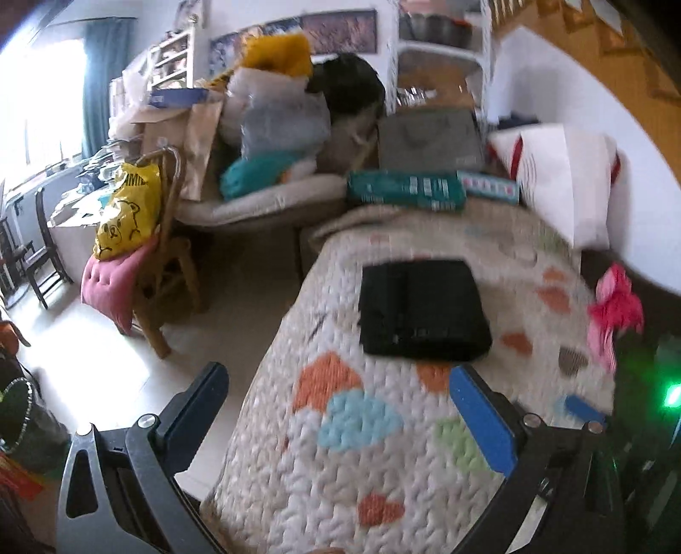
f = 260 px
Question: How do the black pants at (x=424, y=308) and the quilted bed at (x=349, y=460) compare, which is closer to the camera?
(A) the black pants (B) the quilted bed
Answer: B

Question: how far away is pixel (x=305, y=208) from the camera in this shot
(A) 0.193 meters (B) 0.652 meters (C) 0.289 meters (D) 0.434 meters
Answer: B

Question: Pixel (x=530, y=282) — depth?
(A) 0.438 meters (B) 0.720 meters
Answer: A

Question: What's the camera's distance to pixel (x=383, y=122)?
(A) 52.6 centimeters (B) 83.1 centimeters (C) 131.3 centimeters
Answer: B

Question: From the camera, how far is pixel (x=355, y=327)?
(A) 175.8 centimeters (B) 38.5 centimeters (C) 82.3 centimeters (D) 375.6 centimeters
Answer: B

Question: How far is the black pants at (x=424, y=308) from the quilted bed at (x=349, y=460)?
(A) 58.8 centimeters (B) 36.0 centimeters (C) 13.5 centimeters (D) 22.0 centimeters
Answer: D

